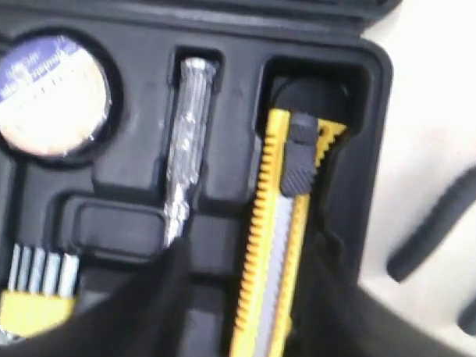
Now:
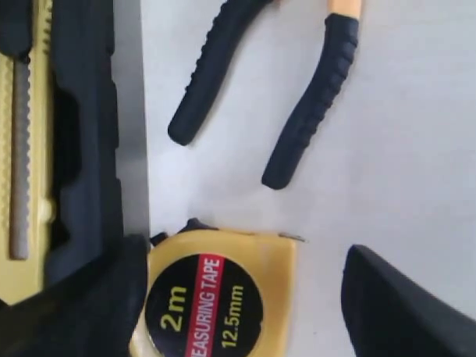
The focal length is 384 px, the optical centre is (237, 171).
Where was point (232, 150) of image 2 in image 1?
[432, 289]
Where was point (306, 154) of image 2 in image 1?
out of view
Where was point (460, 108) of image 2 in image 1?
out of view
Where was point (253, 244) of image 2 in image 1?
out of view
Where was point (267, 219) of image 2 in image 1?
hidden
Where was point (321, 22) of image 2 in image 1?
out of view
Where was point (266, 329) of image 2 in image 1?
out of view
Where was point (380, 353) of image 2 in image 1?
on the gripper
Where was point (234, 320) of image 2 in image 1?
out of view
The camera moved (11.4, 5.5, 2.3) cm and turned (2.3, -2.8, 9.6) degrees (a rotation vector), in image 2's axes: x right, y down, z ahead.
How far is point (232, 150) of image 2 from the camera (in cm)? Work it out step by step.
Match in image 1: (432, 289)
Lens distortion: small
Corrected for the turn = (432, 289) rotated by (-2.3, 2.8, -9.6) degrees = (478, 272)
Disparity in x = 478 − 232 = 246 px
Pixels from centre = 478 − 237 = 241 px
Depth = (focal length × move right − pixels from centre × move ahead) / disparity = (384 × 11.4 − 241 × 2.3) / 246 = (4377.6 − 554.3) / 246 = 3823.3 / 246 = 15.5 cm
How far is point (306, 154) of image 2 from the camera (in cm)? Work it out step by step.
Match in image 1: out of view, so can't triangulate
Depth ≈ 15.4 cm
